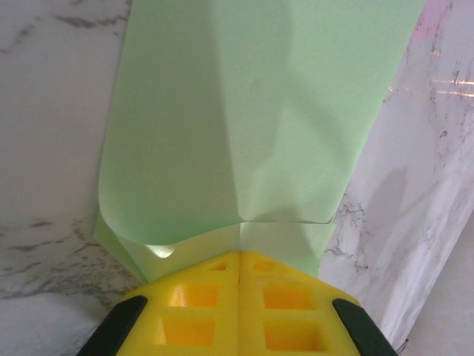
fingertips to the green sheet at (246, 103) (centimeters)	5.3
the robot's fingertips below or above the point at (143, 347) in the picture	above
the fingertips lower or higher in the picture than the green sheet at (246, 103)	lower
